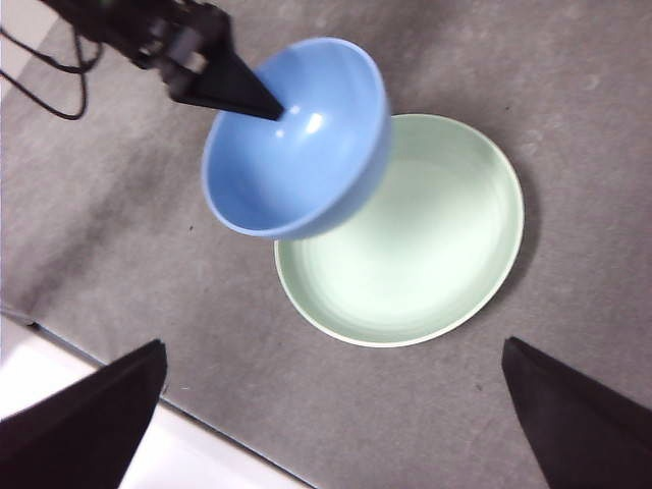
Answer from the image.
the depth at the bowl at pixel (x=296, y=154)? Reply in plain English.

The distance from the camera to the bowl at pixel (x=296, y=154) is 343 millimeters.

Distance, the bowl at pixel (x=296, y=154) to the surface at (x=307, y=95)? Reply in plain English.

Between the bowl at pixel (x=296, y=154) and the surface at (x=307, y=95), the distance is 43 millimeters.

Compute the depth of the surface at (x=307, y=95) in camera coordinates. Reply in plain English.

The distance between the camera and the surface at (x=307, y=95) comes out to 331 millimeters.

From the surface at (x=376, y=142), how far is the surface at (x=374, y=265)? Reply in plain English.

The direct distance between the surface at (x=376, y=142) and the surface at (x=374, y=265) works out to 137 millimeters.

Which is nearer to the camera, would you say: the surface at (x=31, y=292) or the surface at (x=481, y=67)? Reply in plain English.

Weighing the surface at (x=31, y=292) against the surface at (x=481, y=67) for camera distance, the nearer is the surface at (x=481, y=67).

